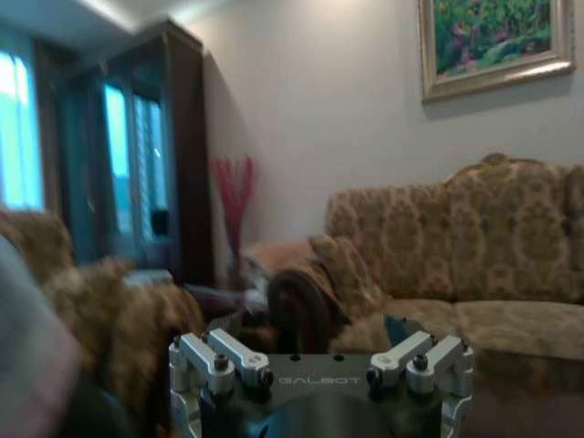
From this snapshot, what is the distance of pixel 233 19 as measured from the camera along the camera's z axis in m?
2.545

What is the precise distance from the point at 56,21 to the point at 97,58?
393 mm

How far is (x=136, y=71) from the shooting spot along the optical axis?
246.7 centimetres

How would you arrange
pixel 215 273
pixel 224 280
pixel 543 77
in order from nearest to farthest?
pixel 543 77 → pixel 224 280 → pixel 215 273

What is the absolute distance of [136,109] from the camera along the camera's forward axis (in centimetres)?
247.0

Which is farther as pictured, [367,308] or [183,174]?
[183,174]

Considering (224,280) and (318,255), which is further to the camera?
(224,280)

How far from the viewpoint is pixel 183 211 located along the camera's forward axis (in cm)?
238.1

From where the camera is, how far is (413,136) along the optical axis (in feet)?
6.507

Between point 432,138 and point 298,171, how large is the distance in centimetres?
95.6

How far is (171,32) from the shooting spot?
2.327 meters

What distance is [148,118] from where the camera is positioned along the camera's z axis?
8.196ft

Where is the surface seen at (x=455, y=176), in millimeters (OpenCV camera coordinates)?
(948, -210, 1743)

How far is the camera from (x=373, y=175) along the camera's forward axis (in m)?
2.088

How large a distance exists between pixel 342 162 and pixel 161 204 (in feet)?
4.820

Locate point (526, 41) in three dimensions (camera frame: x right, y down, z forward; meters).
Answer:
(1.348, -0.797, 1.721)

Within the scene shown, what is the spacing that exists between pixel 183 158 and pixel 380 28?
1652 mm

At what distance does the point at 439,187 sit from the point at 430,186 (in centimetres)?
4.9

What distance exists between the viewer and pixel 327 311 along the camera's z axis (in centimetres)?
133.2

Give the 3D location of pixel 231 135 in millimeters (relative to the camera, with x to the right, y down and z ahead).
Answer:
(-546, -572, 2560)

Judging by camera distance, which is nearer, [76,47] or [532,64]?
[532,64]

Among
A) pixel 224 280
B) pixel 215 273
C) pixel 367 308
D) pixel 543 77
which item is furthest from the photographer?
pixel 215 273

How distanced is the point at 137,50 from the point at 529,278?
2.927 meters
